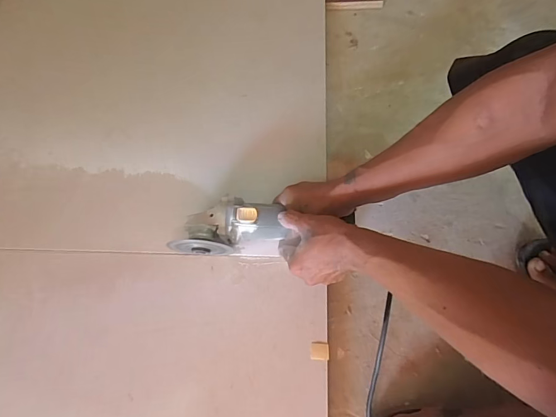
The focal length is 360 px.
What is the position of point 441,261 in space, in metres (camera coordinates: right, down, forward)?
(0.146, 0.047, 0.317)

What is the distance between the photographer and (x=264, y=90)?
0.706 meters

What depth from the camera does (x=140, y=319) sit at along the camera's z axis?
0.553m

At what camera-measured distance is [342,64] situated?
77.3cm

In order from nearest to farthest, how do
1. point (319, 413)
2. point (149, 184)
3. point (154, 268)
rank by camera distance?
1. point (319, 413)
2. point (154, 268)
3. point (149, 184)

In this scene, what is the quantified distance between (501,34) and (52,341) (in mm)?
1043

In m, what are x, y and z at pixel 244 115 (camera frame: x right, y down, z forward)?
(-0.065, -0.179, 0.688)

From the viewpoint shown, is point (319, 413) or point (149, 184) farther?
point (149, 184)

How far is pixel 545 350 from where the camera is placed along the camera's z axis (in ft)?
0.691

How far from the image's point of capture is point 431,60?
75.9 centimetres

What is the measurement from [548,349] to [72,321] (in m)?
0.607

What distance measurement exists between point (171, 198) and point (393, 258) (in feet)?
1.412

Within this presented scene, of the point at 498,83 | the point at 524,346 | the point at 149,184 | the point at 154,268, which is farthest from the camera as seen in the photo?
the point at 149,184

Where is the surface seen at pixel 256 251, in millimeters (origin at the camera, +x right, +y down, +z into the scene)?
(-36, 71, 587)

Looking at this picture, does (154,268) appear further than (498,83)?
Yes

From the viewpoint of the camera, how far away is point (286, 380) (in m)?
0.513

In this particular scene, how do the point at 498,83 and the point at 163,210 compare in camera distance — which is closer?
the point at 498,83

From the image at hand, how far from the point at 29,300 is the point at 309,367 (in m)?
0.463

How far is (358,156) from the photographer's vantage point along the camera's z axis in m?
0.670

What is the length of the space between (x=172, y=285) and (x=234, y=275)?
0.101 m

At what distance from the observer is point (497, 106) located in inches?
13.37

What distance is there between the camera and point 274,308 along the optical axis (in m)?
0.556

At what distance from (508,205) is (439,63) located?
332 millimetres
